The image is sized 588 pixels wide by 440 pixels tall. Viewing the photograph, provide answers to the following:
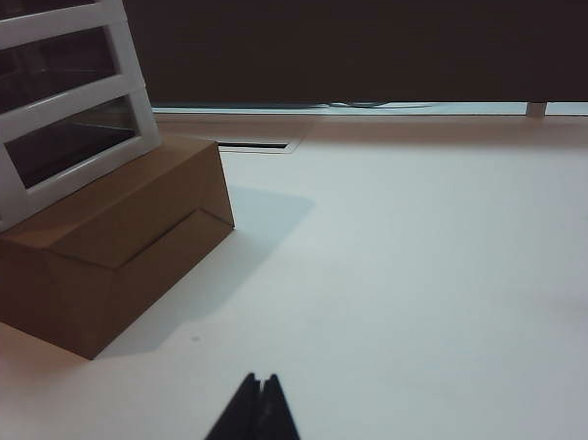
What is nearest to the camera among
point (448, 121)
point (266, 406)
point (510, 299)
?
point (266, 406)

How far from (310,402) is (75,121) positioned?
0.269m

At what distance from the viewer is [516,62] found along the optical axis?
571 mm

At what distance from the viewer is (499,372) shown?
10.37 inches

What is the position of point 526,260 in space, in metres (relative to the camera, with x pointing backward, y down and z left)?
(-0.349, 0.032, -0.184)

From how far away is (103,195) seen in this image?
0.317 metres

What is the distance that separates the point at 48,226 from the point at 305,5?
469mm

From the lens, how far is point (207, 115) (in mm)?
765

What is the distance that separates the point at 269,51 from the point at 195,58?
0.401 ft

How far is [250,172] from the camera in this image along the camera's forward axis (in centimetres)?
54.7

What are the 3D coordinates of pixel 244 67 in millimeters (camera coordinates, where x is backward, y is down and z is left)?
(-680, -233, 76)

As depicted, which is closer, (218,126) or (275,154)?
(275,154)

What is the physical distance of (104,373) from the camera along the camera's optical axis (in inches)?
11.62

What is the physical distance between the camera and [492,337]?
28.6 cm

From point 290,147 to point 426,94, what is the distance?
0.211m

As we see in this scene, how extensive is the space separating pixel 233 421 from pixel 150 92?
745 millimetres

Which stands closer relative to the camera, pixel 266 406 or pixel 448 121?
pixel 266 406

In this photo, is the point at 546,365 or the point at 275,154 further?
the point at 275,154

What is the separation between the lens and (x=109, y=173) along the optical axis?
349 mm

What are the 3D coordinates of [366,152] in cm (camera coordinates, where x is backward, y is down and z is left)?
(-56.6, -8.7, -9.3)

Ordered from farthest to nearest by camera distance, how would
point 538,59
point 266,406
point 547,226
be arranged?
point 538,59 → point 547,226 → point 266,406

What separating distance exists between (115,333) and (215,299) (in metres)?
0.073

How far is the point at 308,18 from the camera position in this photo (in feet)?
2.014
